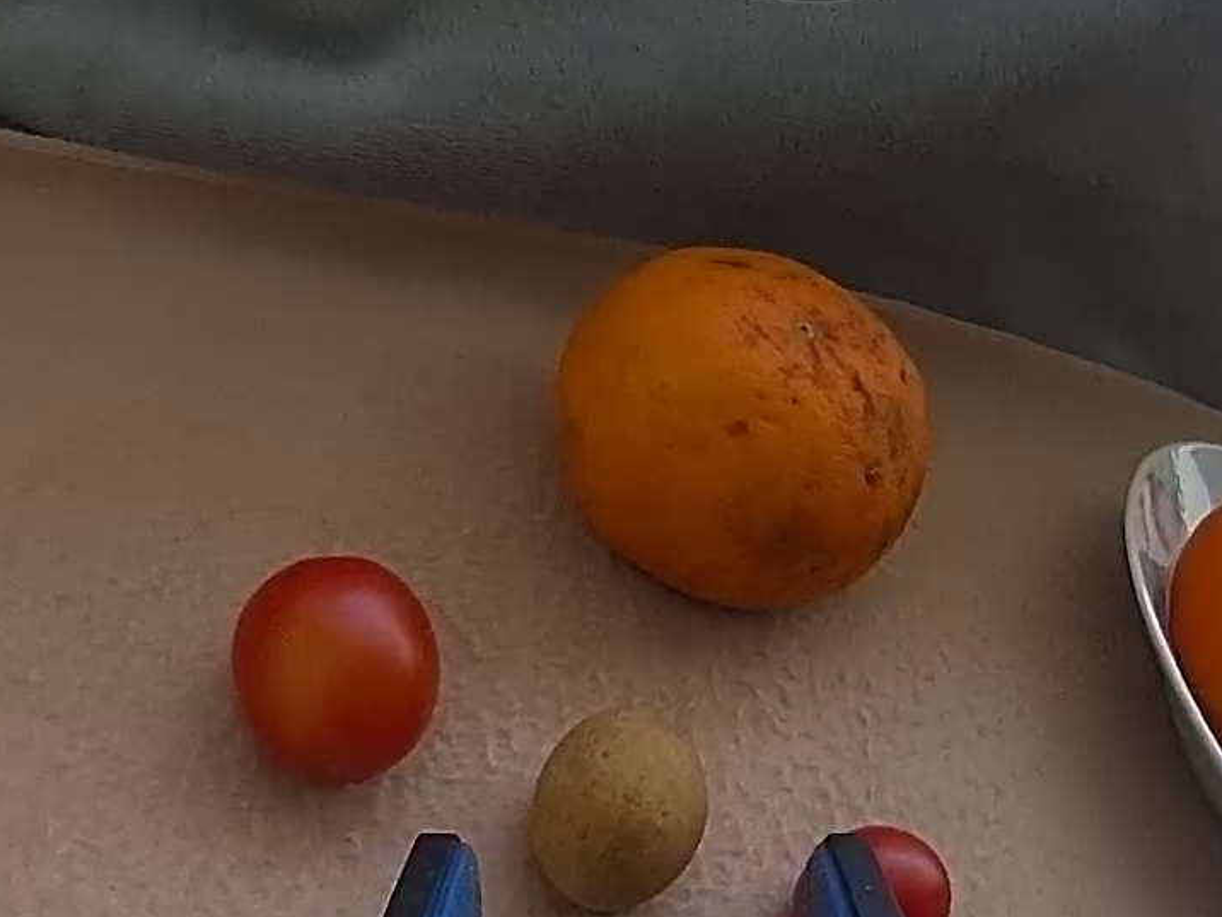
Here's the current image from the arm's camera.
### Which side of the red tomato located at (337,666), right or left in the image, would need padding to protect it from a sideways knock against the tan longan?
right

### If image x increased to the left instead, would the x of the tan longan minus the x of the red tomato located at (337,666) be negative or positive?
negative

